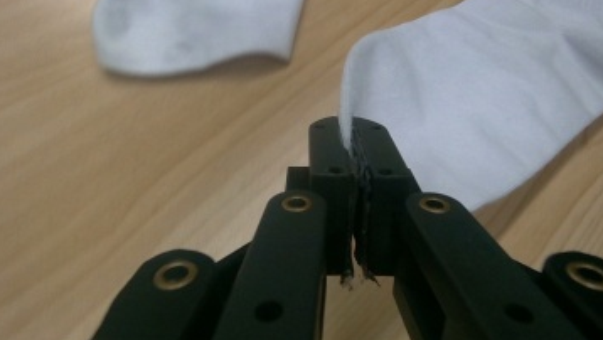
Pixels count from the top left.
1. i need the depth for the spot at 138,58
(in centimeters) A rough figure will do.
19 centimeters
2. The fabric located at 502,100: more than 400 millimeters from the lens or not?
nope
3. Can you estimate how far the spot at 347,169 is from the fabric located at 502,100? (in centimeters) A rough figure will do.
12 centimeters
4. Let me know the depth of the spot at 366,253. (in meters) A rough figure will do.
0.09 meters
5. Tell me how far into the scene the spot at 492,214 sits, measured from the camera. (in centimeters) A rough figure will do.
16 centimeters
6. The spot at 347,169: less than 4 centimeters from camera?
nope
